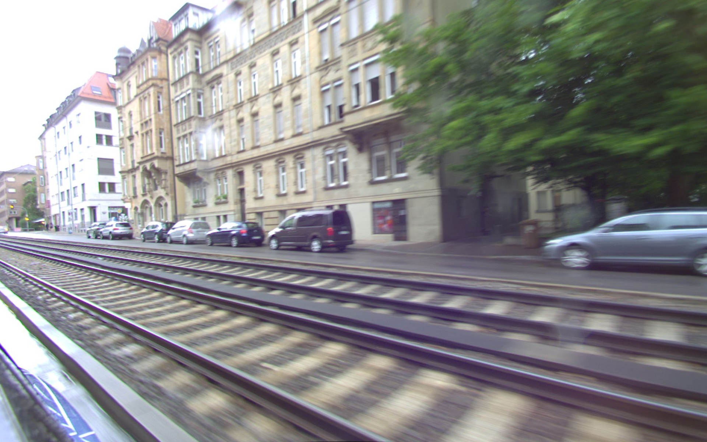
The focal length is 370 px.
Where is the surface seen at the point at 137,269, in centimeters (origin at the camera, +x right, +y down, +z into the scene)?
(-712, 161, 1240)

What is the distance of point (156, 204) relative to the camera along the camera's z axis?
38.7m

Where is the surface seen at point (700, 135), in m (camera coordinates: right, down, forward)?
(7.95, -1.85, 8.28)

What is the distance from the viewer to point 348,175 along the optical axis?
23990mm

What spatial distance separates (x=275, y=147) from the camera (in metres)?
25.0

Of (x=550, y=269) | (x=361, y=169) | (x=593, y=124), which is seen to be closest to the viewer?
(x=550, y=269)

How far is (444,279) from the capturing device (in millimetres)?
7574

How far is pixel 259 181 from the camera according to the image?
2699cm

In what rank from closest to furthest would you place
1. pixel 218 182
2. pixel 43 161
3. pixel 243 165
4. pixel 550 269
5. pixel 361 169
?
pixel 550 269 → pixel 361 169 → pixel 243 165 → pixel 218 182 → pixel 43 161

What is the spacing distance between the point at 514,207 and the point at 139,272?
22591 mm

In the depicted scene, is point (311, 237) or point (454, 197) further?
point (454, 197)

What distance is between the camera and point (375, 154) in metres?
19.7

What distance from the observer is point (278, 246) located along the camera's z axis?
17580mm

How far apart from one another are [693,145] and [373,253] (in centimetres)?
1057

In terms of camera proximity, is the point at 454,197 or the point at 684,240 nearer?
the point at 684,240

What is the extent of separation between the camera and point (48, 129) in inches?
2895

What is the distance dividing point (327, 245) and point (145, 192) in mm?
32818

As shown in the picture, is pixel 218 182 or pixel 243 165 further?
pixel 218 182

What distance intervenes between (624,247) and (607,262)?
0.50 meters

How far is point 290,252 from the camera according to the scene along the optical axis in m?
17.0

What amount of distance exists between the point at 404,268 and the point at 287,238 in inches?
327

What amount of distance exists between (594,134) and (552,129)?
1605 mm

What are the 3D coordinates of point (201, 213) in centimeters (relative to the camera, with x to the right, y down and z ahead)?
(-1277, -53, 3210)
